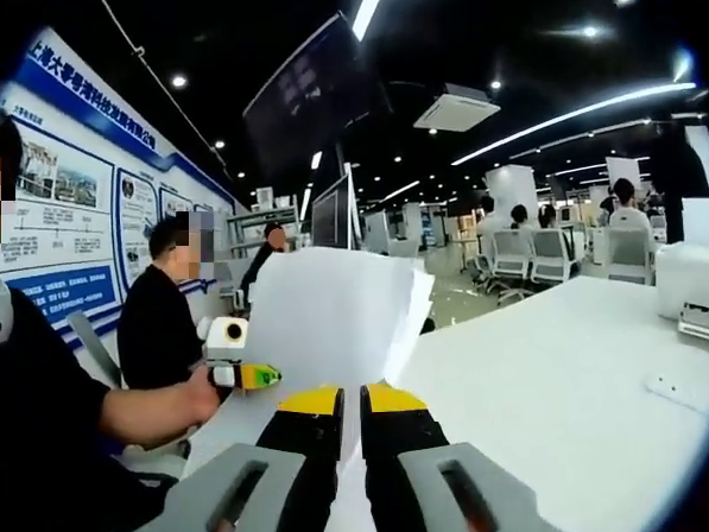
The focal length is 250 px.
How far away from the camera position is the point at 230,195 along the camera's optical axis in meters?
4.789

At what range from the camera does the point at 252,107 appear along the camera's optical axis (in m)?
0.748

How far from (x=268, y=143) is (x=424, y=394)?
868mm

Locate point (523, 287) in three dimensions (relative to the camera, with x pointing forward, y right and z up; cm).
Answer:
(247.4, 200.1, -24.5)

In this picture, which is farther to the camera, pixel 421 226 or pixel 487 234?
pixel 421 226

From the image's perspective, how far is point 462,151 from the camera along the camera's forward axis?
169.82 inches

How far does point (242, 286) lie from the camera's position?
2.437 meters

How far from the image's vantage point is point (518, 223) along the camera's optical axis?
2.457 m

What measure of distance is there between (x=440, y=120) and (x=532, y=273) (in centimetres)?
223.6

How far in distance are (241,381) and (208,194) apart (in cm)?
422.3

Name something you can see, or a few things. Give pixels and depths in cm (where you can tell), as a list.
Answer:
- printer (695, 289)
- white table (542, 366): 28.6 cm

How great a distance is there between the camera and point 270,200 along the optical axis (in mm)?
4477

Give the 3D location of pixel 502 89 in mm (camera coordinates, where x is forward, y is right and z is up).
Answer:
(2235, 1954, 2338)

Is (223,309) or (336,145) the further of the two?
(223,309)

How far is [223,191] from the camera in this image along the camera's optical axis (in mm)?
4340

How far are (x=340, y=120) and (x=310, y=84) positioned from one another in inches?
6.32

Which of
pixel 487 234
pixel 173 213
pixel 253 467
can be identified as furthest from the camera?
pixel 487 234

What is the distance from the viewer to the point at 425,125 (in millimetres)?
2956
